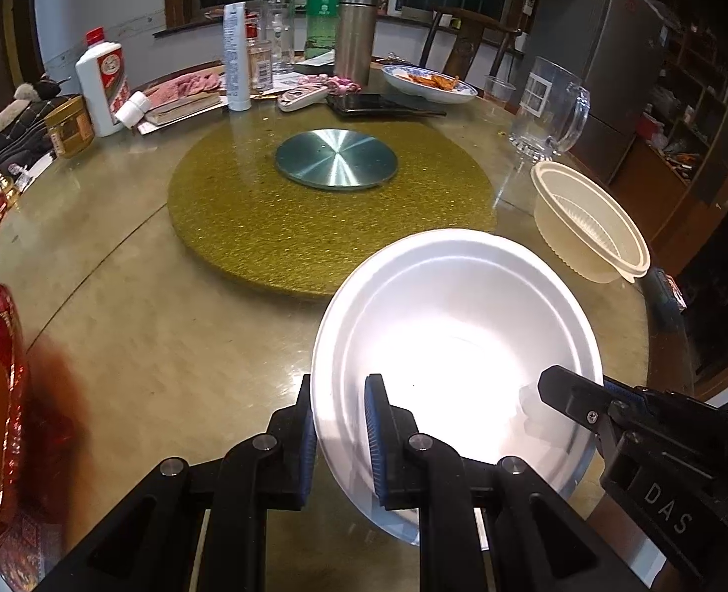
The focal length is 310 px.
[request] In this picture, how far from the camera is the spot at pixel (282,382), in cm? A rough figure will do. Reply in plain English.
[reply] From the viewpoint of this photo, the spot at pixel (282,382) is 18 centimeters away.
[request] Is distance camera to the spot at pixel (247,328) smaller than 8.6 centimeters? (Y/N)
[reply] N
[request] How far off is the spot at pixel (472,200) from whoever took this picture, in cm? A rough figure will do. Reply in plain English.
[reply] The range from the camera to the spot at pixel (472,200) is 28 centimeters.
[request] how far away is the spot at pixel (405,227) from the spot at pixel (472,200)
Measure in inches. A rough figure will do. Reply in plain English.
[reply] Measured point to point, the spot at pixel (472,200) and the spot at pixel (405,227) are 4 inches apart.
